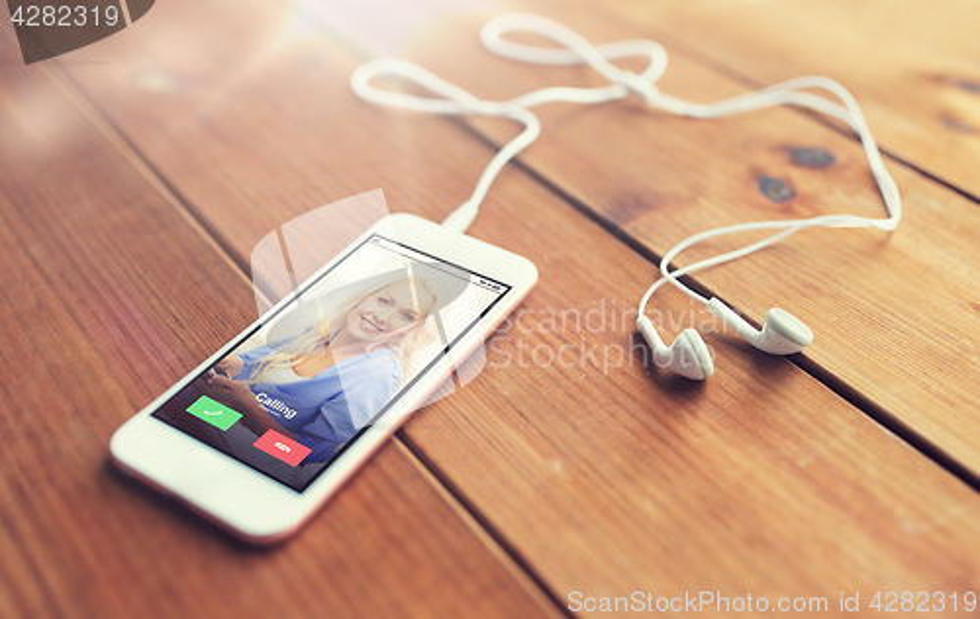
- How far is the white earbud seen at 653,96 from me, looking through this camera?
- 12.4 inches
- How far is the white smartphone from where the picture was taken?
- 8.2 inches
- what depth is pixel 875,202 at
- 10.6 inches
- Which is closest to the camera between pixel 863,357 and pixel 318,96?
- pixel 863,357
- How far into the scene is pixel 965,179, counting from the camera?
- 10.9 inches
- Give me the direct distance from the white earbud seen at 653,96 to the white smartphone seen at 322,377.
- 7.4 inches
